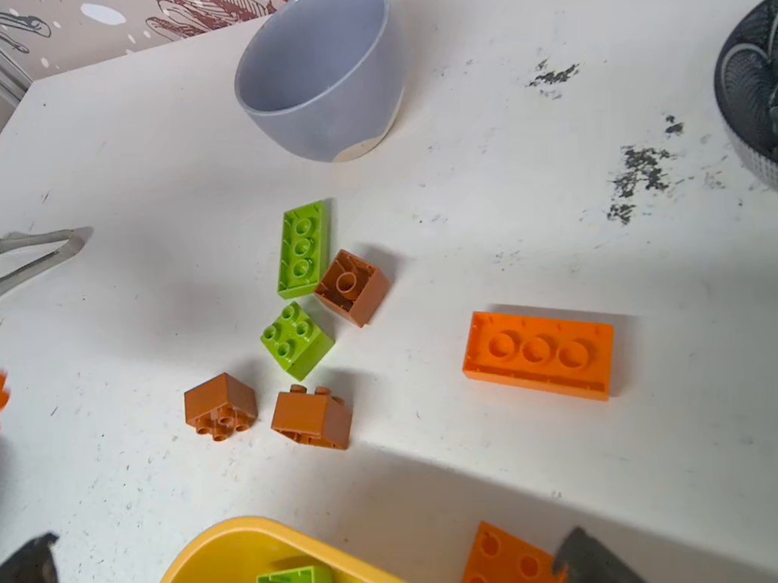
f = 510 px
Input: For which would a laser rangefinder at the camera measure a longer light flight time: the small brown lego at column 311, row 419 or the grey-lavender cup?
Output: the grey-lavender cup
Input: The brown block at column 351, row 289 is smaller than the grey-lavender cup in real life: true or false?
Output: true
Input: If you ran a tape measure from the lens to each object, which of the grey-lavender cup or the small brown lego at column 311, row 419 would give the smaller reading?
Output: the small brown lego
Input: If someone assumed the brown block at column 351, row 289 was exactly as large as the grey-lavender cup, would they overestimate or underestimate the size of the brown block at column 351, row 289?
Output: overestimate
